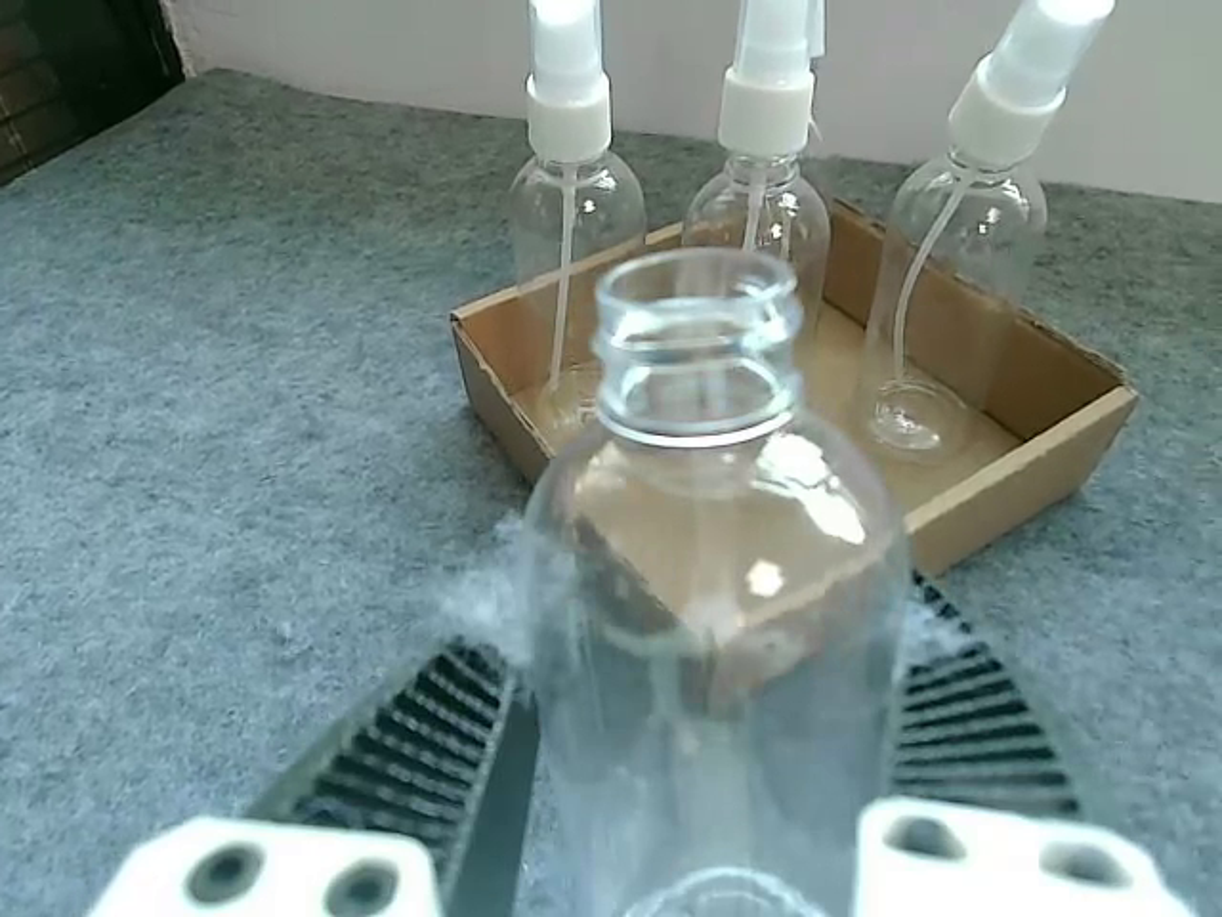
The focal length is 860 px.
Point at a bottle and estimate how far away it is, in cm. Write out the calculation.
Pixel: (969, 211)
Opposite edges: (897, 197), (1040, 240)
Size in the image = sqrt((1040 - 897)^2 + (240 - 197)^2) = 149 px
Physical size: about 3.8 cm
Distance = focal length * physical size / size in the image = 860 * 3.8 / 149 = 21.9 cm
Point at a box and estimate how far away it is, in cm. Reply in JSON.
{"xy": [1062, 402], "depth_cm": 26.9}
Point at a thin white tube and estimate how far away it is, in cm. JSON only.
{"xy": [569, 170], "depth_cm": 23.8}
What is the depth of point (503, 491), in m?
0.29
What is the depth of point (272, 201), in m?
0.43
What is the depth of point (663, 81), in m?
0.44
